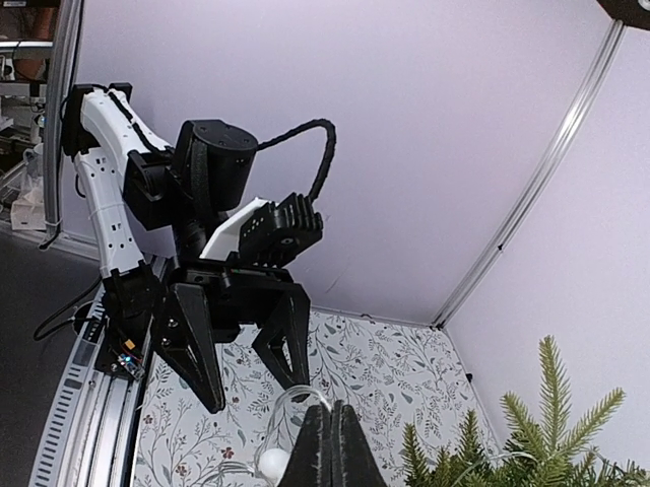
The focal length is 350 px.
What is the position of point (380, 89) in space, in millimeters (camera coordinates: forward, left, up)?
(580, -97, 274)

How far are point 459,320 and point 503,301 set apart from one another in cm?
16.0

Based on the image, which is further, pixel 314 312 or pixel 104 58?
pixel 314 312

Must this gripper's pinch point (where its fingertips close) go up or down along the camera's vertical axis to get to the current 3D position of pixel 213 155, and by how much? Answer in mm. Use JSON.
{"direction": "up", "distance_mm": 117}

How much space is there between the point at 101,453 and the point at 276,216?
447 mm

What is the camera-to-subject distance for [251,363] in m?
0.593

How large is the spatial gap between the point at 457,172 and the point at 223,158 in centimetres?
58.0

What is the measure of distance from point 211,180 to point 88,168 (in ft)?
0.991

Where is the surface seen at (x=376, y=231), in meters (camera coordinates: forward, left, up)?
(0.758, -0.109, 0.021)

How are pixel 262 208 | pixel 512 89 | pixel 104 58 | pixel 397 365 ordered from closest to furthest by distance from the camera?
1. pixel 262 208
2. pixel 104 58
3. pixel 512 89
4. pixel 397 365

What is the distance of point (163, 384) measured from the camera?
485mm

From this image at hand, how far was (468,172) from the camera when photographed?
0.702 metres

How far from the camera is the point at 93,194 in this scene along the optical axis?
1.371ft

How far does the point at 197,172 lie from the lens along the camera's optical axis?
0.252m

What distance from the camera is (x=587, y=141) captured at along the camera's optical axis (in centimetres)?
60.5

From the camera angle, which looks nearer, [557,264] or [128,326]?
[128,326]

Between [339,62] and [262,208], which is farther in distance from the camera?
[339,62]

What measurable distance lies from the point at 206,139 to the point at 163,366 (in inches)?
16.97

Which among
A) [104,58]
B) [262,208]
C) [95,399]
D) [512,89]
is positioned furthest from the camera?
[512,89]

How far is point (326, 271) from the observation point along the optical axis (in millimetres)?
803

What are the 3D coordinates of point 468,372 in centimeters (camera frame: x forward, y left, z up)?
(80.2, -36.8, -34.1)

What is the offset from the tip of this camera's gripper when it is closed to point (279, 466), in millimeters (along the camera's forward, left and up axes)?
(37, 22, -47)

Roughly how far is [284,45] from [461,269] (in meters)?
0.682

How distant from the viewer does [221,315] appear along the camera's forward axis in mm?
250

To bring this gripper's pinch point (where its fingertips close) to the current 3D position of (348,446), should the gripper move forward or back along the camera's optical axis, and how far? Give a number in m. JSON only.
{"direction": "back", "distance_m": 0.024}

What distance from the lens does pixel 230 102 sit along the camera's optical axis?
0.558m

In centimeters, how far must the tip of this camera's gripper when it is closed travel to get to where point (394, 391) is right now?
63.8
